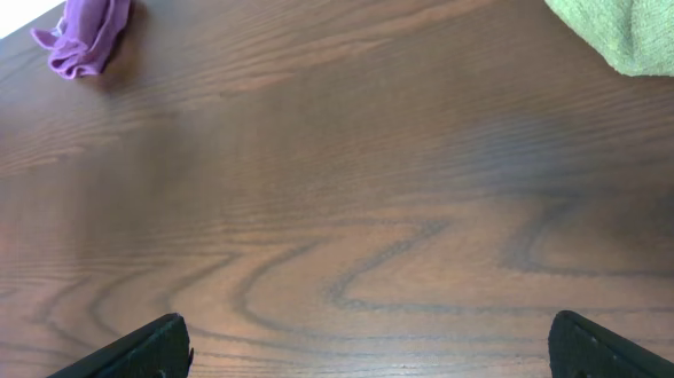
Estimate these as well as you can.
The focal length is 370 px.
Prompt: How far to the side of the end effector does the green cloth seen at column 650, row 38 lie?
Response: 0.177 meters to the right to line up with the green cloth seen at column 650, row 38.

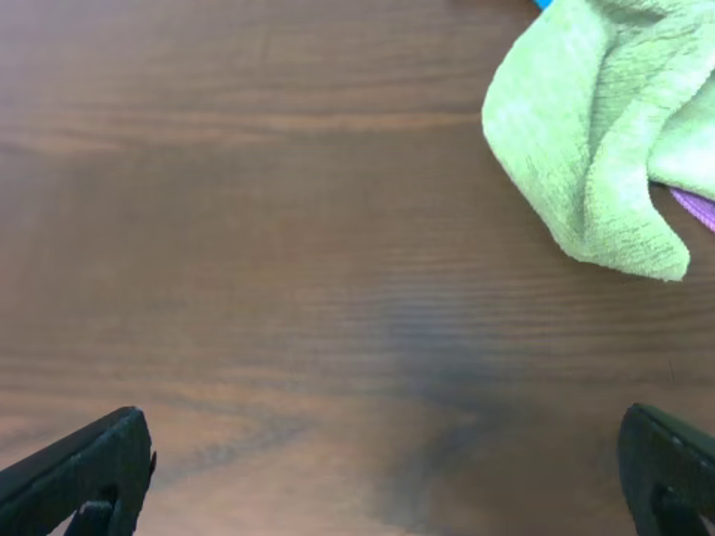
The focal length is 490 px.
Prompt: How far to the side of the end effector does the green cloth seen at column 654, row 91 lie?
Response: 0.120 meters to the right to line up with the green cloth seen at column 654, row 91.

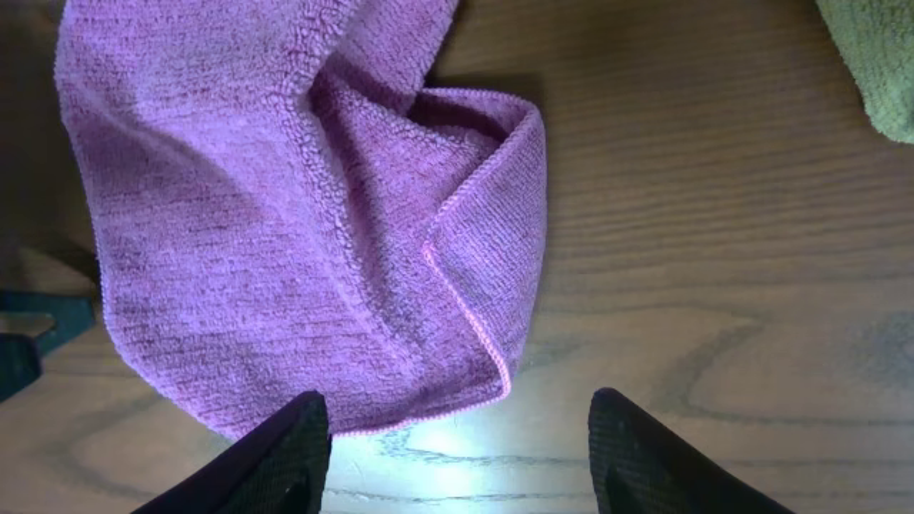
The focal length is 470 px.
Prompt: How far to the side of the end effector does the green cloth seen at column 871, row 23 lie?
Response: 0.156 meters to the right to line up with the green cloth seen at column 871, row 23.

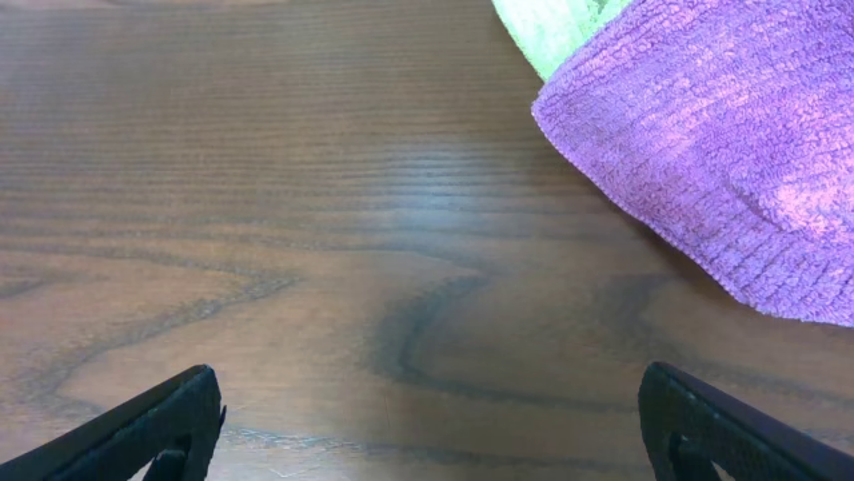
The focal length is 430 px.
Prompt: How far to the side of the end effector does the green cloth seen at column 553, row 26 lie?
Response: 0.063 meters to the right to line up with the green cloth seen at column 553, row 26.

